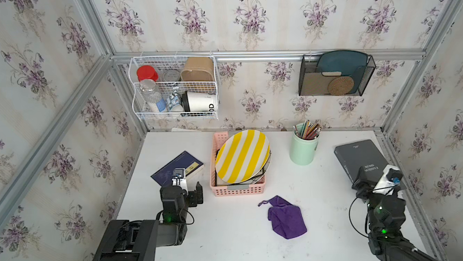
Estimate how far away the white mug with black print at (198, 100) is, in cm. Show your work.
Physical span ≈ 12.7 cm
Edges: (181, 100), (216, 100)
Span in pixels = 216 - 181 = 35 px
Focal length ≈ 250 px
Depth = focal length * physical span / span in pixels = 250 * 12.7 / 35 = 90.7 cm
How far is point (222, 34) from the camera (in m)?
0.94
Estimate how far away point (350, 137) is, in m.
1.21
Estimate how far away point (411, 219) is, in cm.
93.3
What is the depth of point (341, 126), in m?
1.27
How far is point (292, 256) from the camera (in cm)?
85.3
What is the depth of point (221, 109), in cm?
119.6
